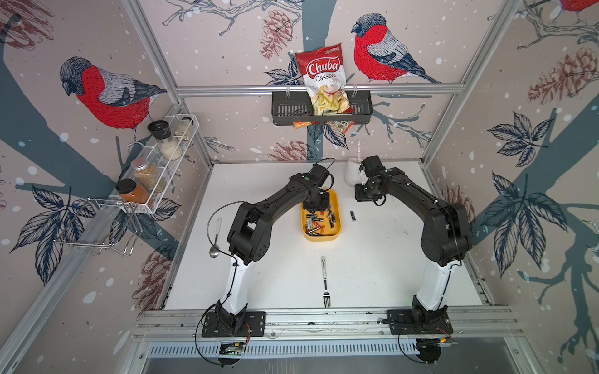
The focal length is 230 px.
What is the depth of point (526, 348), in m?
0.710
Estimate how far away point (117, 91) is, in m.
0.699
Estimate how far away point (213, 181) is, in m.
1.173
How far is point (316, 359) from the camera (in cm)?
69.3
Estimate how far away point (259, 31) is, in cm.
81.4
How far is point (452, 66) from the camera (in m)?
0.914
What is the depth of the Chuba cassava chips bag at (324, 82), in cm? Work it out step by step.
Opposite edges: (318, 48), (330, 115)
True size ~ 24.7 cm
Apparent size = sqrt((330 - 318)**2 + (115 - 48)**2) = 68 px
Depth = focal length * true size / apparent size = 230 * 24.7 / 68 = 83.5 cm
